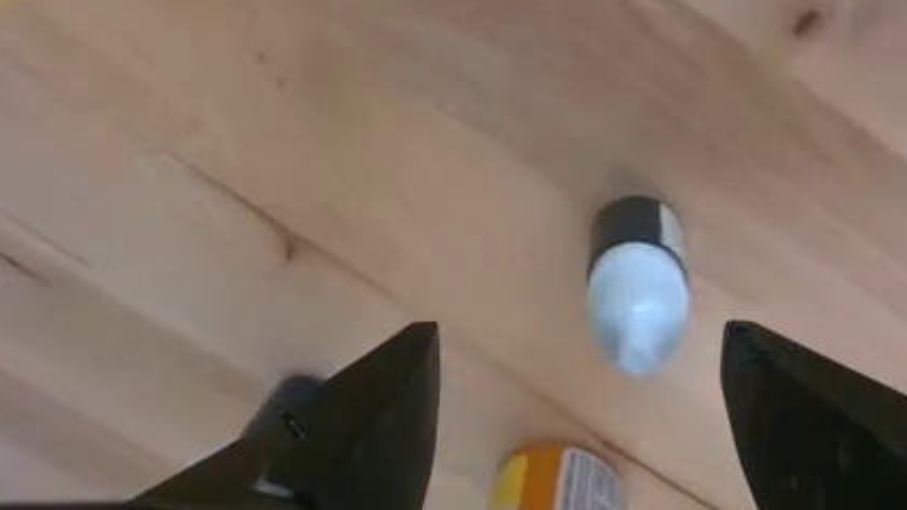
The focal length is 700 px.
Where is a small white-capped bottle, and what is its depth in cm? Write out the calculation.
Location: (635, 283)
Edge pixels: (588, 286), (687, 286)
Apparent size = 687 - 588 = 99 px
Real size: about 1.7 cm
Distance from the camera = focal length * real size / apparent size = 700 * 1.7 / 99 = 12.0 cm
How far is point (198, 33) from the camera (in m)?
0.144
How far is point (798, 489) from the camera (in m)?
0.084
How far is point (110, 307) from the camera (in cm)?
17.8
